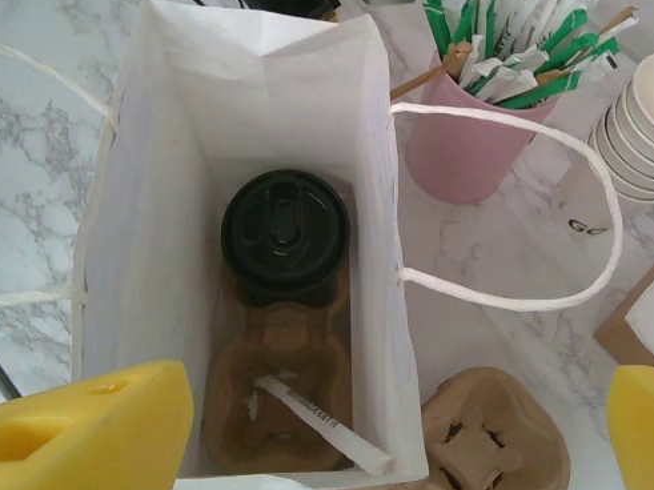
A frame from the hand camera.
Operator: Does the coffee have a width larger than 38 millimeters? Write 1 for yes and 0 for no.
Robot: 1
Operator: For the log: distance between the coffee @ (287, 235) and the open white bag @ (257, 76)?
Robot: It's about 111 millimeters.
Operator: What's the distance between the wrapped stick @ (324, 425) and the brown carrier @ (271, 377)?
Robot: Roughly 138 millimeters.
